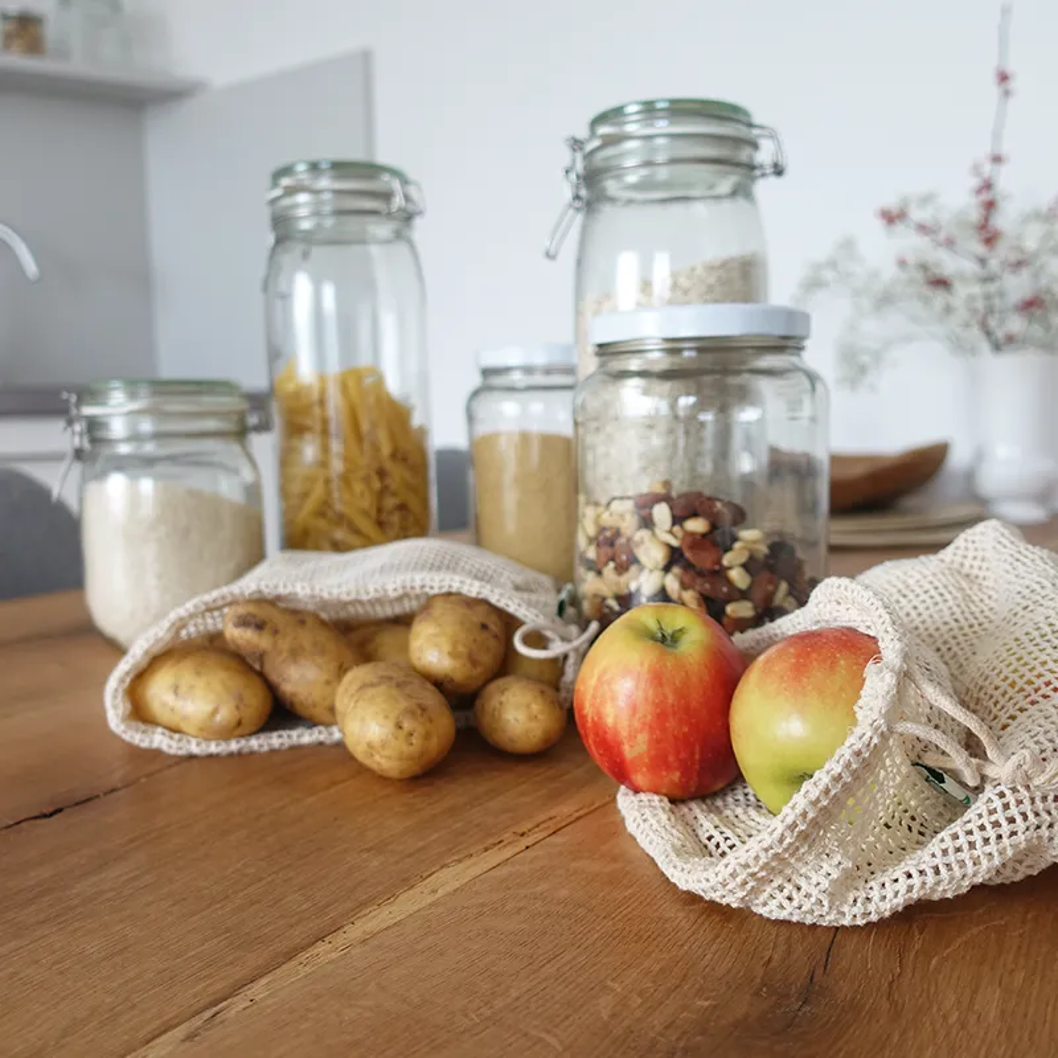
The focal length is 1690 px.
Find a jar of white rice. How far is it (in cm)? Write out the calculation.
Position in the image: (163, 497)
Edge pixels: (126, 648), (176, 381)
Apparent size = √((176 − 126)² + (648 − 381)²) = 272 px
Real size ≈ 16.1 cm
Depth = focal length × real size ÷ apparent size = 1690 × 16.1 ÷ 272 = 100.0 cm
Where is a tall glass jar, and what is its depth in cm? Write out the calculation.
Position in the image: (349, 355)
Edge pixels: (339, 162), (355, 548)
Apparent size = √((355 − 339)² + (548 − 162)²) = 386 px
Real size ≈ 25.3 cm
Depth = focal length × real size ÷ apparent size = 1690 × 25.3 ÷ 386 = 110.8 cm
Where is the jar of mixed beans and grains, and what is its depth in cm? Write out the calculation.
Position in the image: (702, 463)
Edge pixels: (697, 609), (708, 307)
Apparent size = √((708 − 697)² + (609 − 307)²) = 302 px
Real size ≈ 15.9 cm
Depth = focal length × real size ÷ apparent size = 1690 × 15.9 ÷ 302 = 89.0 cm
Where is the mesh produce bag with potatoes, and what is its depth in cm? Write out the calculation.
Position in the image: (340, 599)
Edge pixels: (106, 687), (550, 579)
Apparent size = √((550 − 106)² + (687 − 579)²) = 457 px
Real size ≈ 24.0 cm
Depth = focal length × real size ÷ apparent size = 1690 × 24.0 ÷ 457 = 88.8 cm
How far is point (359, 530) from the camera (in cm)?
108.6
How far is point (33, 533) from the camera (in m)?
1.474
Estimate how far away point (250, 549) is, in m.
1.038
